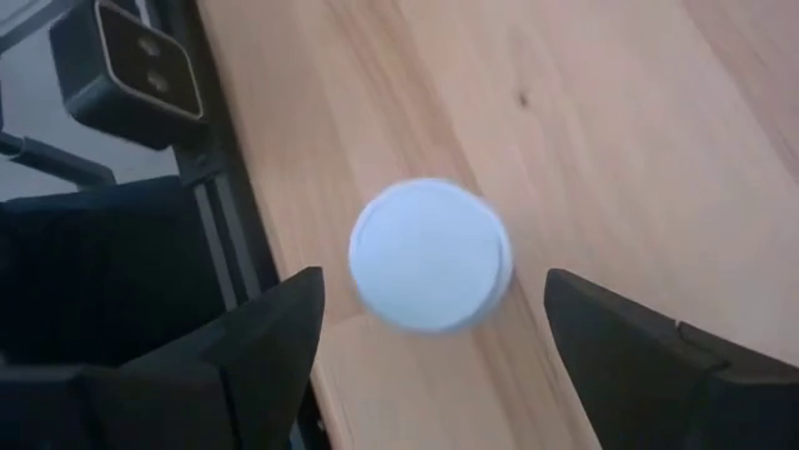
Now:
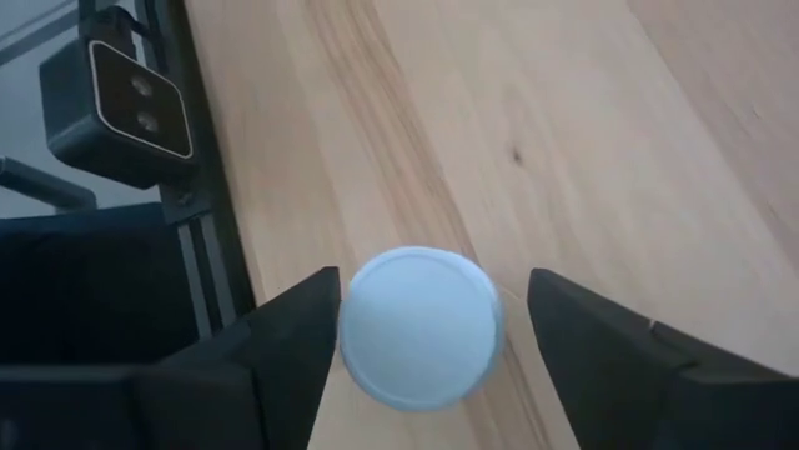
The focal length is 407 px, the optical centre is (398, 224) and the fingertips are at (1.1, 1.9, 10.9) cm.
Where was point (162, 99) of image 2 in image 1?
[169, 58]
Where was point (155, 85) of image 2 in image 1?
[161, 45]
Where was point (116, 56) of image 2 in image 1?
[122, 19]
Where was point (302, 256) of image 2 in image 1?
[315, 211]
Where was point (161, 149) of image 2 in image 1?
[173, 109]
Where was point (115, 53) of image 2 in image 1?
[120, 14]
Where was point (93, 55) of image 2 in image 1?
[99, 16]
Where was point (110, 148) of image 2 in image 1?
[124, 108]
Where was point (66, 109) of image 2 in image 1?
[79, 70]
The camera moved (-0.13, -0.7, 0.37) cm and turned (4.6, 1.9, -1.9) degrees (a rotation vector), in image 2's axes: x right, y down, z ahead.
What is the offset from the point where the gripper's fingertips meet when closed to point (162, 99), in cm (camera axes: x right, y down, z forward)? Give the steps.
In image 1: (169, 58)
Lens distortion: small
With the camera's turn undone = (169, 58) rotated by (-4.6, -1.9, 1.9) degrees = (163, 85)
Disparity in y = 85 - 99 = -14 px
Pixels from centre = 85 - 224 = -139 px
Depth = (focal length · move down - pixels from centre · move ahead) / disparity = (407 · (-0.7) - (-139) · 0.37) / (-14) = (-284.9 - (-51.43)) / (-14) = -233.47 / (-14) = 16.7 cm
Right of the camera = (x - centre x) · depth / focal length = (162 - 398) · 16.7 / 407 = -9.7 cm
Down from the camera = (y - centre y) · depth / focal length = (99 - 224) · 16.7 / 407 = -5.1 cm
Offset = (right, down, depth) - fingertips = (-9.7, -5.1, 16.7) - (1.1, 1.9, 10.9) = (-10.8, -7.0, 5.8) cm
Between the fingers? no
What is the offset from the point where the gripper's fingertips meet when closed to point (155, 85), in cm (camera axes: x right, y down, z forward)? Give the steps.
In image 1: (161, 45)
Lens distortion: small, but there's too little parallax to triangulate reliably
Depth by eye ≈ 17.2 cm
Right of the camera = (x - centre x) · depth / focal length = (155 - 398) · 17.2 / 407 = -10.3 cm
Down from the camera = (y - centre y) · depth / focal length = (85 - 224) · 17.2 / 407 = -5.9 cm
Offset = (right, down, depth) - fingertips = (-10.3, -5.9, 17.2) - (1.1, 1.9, 10.9) = (-11.4, -7.8, 6.3) cm
Between the fingers? no
